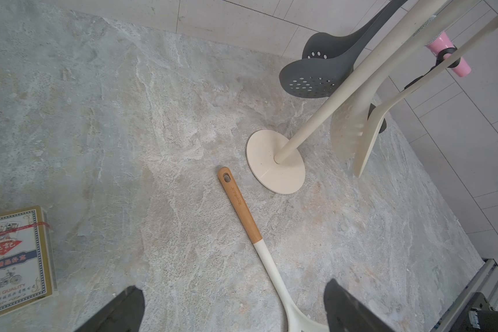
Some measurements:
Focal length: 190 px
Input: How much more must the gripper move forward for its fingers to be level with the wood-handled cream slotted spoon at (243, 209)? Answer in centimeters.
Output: 18.8 cm
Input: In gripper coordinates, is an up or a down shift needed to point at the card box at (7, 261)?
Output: down
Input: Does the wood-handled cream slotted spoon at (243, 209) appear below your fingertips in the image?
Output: no
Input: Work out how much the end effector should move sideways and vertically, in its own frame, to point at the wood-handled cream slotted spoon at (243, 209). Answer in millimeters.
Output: right by 12 mm, down by 86 mm
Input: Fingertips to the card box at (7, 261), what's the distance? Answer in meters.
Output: 0.230 m
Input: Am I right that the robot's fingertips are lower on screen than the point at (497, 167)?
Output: yes
